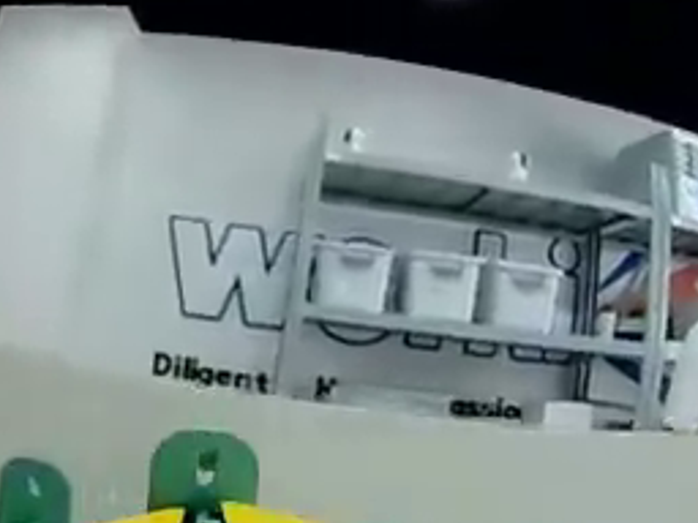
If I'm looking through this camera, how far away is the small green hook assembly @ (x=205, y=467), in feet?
0.4
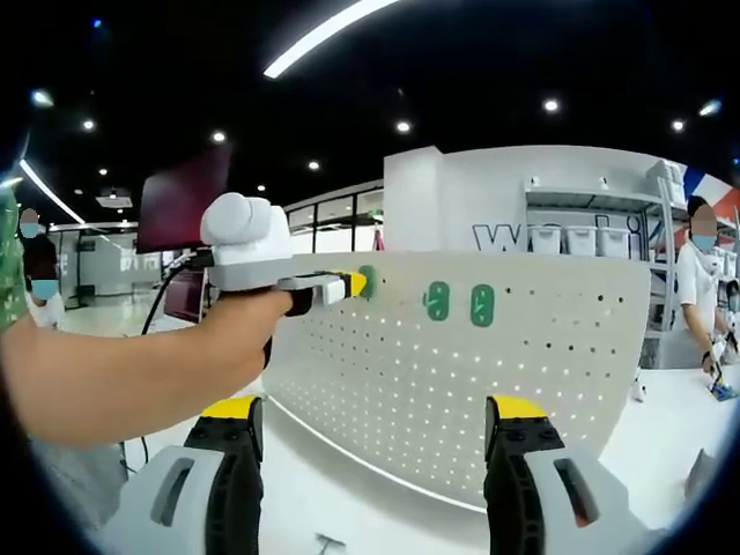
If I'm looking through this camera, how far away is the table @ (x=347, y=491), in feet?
0.9
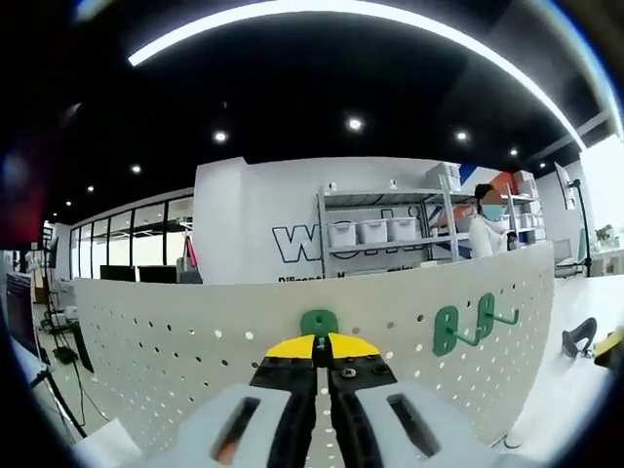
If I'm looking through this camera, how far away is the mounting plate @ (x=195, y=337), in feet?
0.4
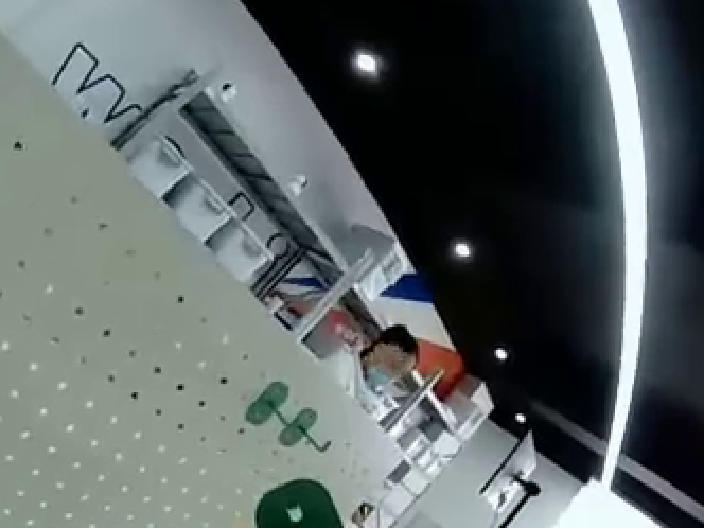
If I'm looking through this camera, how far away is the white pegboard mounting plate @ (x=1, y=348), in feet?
0.7
